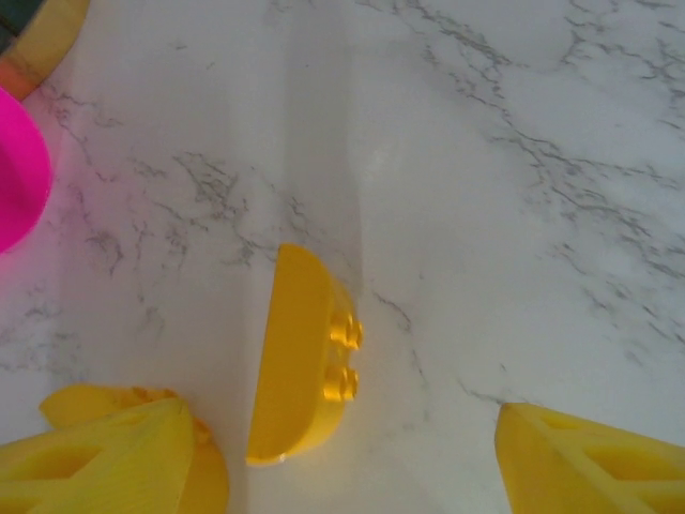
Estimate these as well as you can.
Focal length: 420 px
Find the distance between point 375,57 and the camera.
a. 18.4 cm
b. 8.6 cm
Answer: a
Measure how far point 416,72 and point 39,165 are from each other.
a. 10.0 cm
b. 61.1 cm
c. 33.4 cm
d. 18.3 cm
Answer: d
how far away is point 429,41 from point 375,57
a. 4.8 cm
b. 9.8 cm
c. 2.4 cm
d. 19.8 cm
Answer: c
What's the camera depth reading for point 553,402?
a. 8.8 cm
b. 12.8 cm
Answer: b
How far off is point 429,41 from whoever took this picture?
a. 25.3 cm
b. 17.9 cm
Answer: b
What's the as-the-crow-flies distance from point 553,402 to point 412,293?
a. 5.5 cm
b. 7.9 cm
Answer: a
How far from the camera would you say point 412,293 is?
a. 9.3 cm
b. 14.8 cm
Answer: b
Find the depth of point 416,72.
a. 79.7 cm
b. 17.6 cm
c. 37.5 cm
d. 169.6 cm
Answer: b
